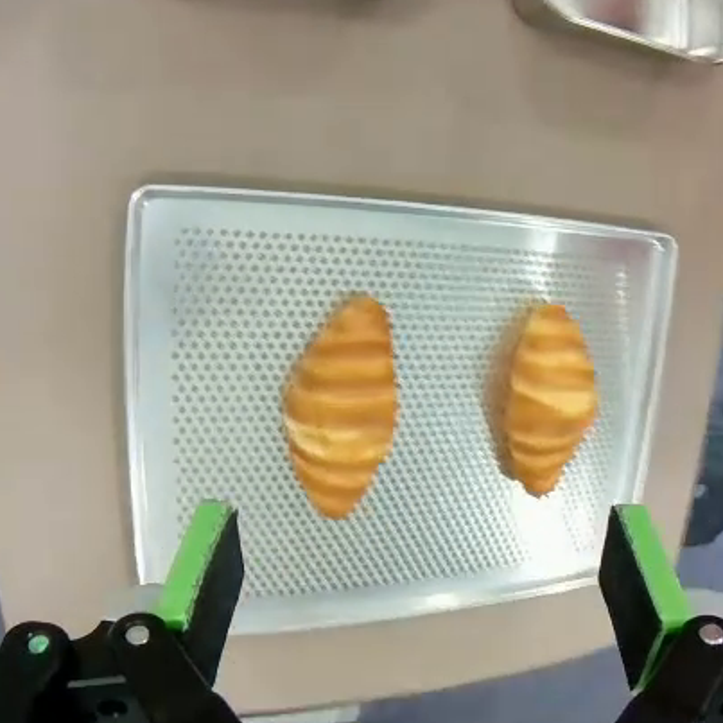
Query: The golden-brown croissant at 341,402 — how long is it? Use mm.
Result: 143 millimetres
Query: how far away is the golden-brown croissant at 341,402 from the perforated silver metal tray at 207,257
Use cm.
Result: 12.2 centimetres
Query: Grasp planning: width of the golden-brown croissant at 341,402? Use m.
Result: 0.071 metres
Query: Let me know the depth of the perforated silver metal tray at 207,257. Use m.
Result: 0.385 metres
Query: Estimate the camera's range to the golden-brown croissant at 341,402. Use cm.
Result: 38.9 centimetres
